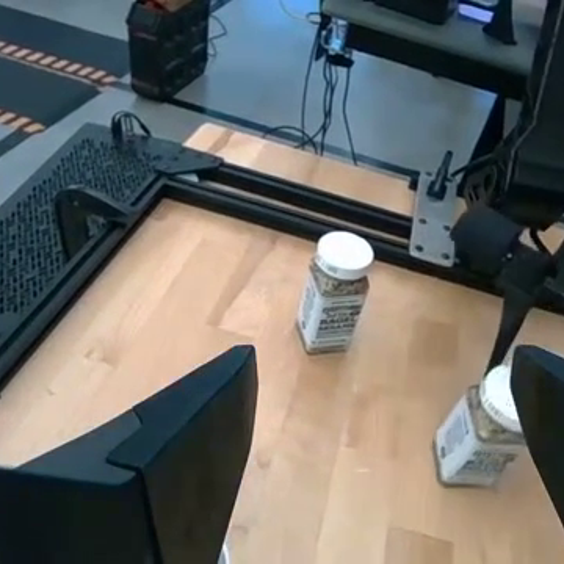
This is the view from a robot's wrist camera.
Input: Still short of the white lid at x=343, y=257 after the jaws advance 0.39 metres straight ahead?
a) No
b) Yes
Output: a)
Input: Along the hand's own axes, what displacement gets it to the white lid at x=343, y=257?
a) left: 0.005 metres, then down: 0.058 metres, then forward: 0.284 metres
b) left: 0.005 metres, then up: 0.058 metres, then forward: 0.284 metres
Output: a)
